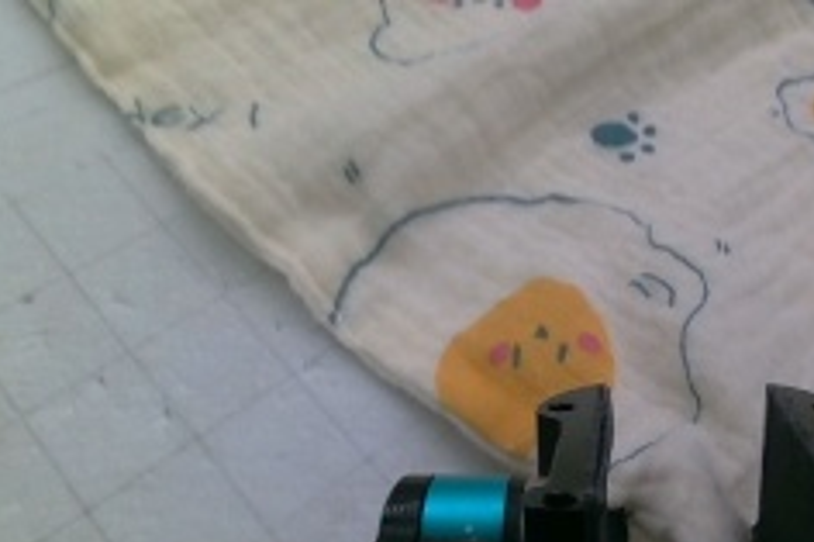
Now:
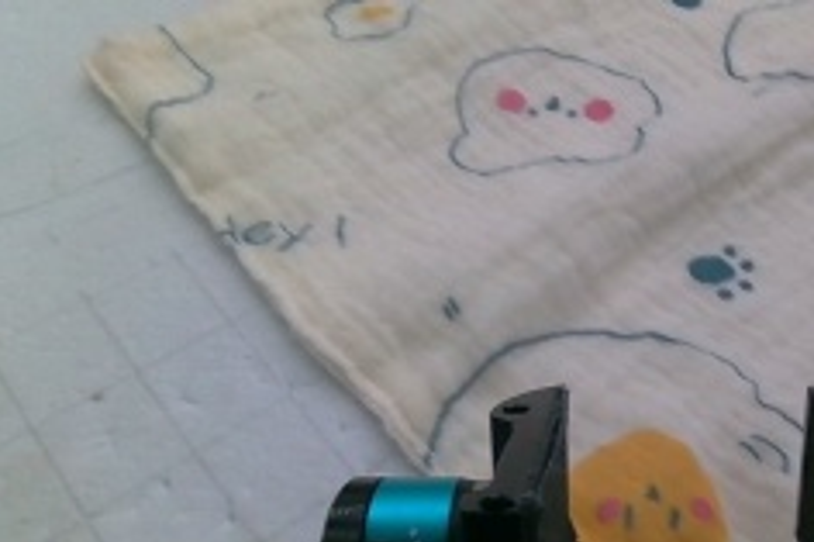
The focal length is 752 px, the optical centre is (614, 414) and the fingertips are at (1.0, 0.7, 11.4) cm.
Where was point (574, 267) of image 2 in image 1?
[478, 132]
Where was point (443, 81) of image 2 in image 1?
out of view
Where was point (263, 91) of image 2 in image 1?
out of view
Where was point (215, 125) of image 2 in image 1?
[118, 4]
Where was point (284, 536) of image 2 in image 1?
[220, 430]
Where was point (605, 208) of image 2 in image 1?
[513, 68]
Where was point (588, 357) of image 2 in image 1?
[490, 222]
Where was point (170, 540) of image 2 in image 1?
[106, 435]
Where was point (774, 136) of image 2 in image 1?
[684, 2]
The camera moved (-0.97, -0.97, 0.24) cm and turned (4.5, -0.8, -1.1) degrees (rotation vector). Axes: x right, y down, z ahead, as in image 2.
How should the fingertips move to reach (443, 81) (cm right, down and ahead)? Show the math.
In image 1: out of view, so can't triangulate
Estimated depth ≈ 20.1 cm
Right of the camera = (x − centre x) × depth / focal length = (443 − 614) × 20.1 / 752 = -4.6 cm
Down from the camera = (y − centre y) × depth / focal length = (81 − 414) × 20.1 / 752 = -8.9 cm
Offset = (right, down, depth) − fingertips = (-4.6, -8.9, 20.1) − (1.0, 0.7, 11.4) = (-5.6, -9.6, 8.7) cm
If I closed now, would that point be between the fingertips? no
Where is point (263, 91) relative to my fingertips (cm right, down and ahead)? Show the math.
In image 1: out of view, so can't triangulate
Estimated depth ≈ 19.3 cm
Right of the camera = (x − centre x) × depth / focal length = (263 − 614) × 19.3 / 752 = -9.0 cm
Down from the camera = (y − centre y) × depth / focal length = (91 − 414) × 19.3 / 752 = -8.3 cm
Offset = (right, down, depth) − fingertips = (-9.0, -8.3, 19.3) − (1.0, 0.7, 11.4) = (-10.0, -9.0, 7.9) cm
If I closed now, would that point be between the fingertips? no
